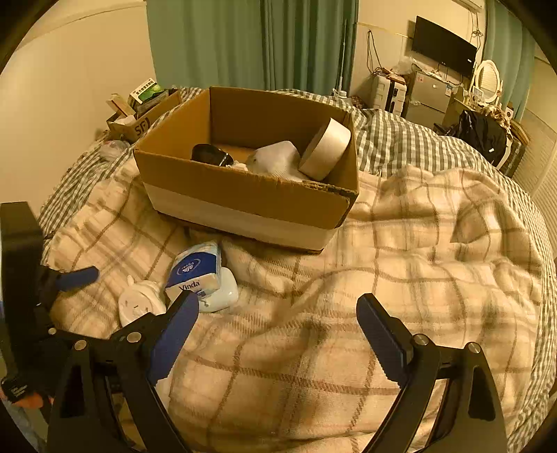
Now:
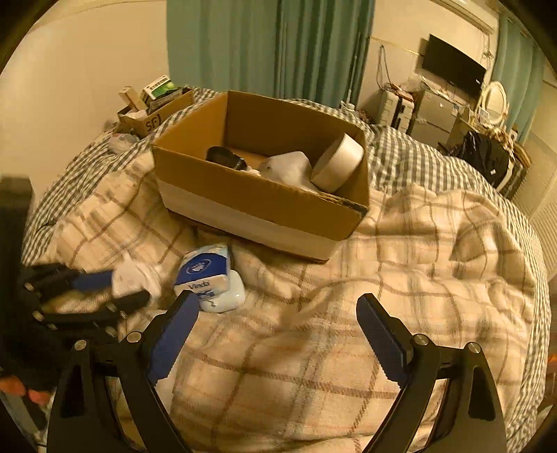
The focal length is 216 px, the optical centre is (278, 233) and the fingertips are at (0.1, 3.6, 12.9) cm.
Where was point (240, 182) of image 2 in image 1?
[224, 178]
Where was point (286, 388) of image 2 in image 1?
[278, 386]
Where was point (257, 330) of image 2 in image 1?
[249, 328]
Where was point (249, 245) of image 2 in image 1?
[240, 241]
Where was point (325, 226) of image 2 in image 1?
[314, 215]
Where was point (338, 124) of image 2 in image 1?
[324, 110]
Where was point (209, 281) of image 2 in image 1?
[199, 280]
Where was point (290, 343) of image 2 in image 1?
[280, 340]
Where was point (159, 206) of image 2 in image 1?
[149, 209]
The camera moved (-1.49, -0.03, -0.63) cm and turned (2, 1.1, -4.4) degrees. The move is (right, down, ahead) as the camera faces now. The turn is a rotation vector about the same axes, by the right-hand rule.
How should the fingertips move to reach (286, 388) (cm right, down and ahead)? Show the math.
Match in image 1: (278, 386)
Lens distortion: too large to triangulate
Estimated depth ≈ 11.8 cm
Right of the camera ≈ 0.6 cm
Down from the camera ≈ 10.4 cm
Offset = (right, down, depth) - fingertips = (0.6, 10.4, 11.8) - (0.1, 3.6, 12.9) = (0.5, 6.8, -1.1) cm
Would closing now pinch that exact spot? no
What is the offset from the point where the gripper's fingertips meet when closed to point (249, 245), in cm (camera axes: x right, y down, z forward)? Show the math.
Match in image 1: (240, 241)
Lens distortion: small
Corrected for the turn = (240, 241) rotated by (-2, -1.1, 4.4) degrees = (235, 245)
Shift in x = 235 - 249 = -14 px
Pixels from centre = 235 - 278 = -43 px
Depth = (focal length * move right - pixels from centre * move ahead) / shift = (216 * (-1.49) - (-43) * (-0.63)) / (-14) = (-321.84 - 27.09) / (-14) = -348.93 / (-14) = 24.9 cm
Right of the camera = (x - centre x) * depth / focal length = (249 - 278) * 24.9 / 216 = -3.3 cm
Down from the camera = (y - centre y) * depth / focal length = (245 - 233) * 24.9 / 216 = 1.4 cm
Offset = (right, down, depth) - fingertips = (-3.3, 1.4, 24.9) - (0.1, 3.6, 12.9) = (-3.4, -2.2, 12.0) cm
Would closing now pinch that exact spot? no
